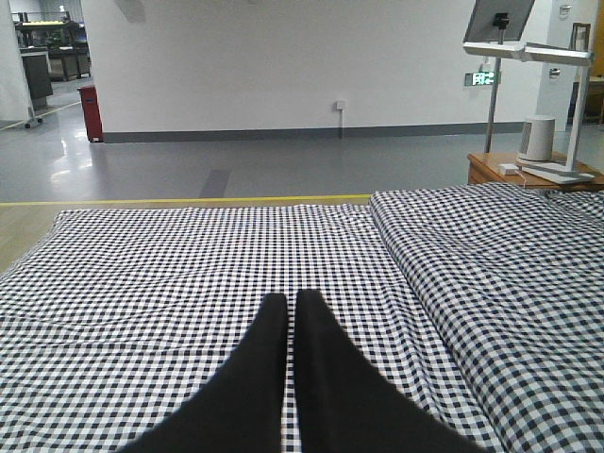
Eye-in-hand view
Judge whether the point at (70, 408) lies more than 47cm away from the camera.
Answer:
yes
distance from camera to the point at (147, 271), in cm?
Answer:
Somewhere near 113.9cm.
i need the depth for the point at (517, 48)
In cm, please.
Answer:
That's 155.8cm.
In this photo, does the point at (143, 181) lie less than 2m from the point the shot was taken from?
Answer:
no
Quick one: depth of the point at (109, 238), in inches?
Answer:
About 52.3in from the camera.
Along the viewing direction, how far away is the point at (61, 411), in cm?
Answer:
71.3cm.
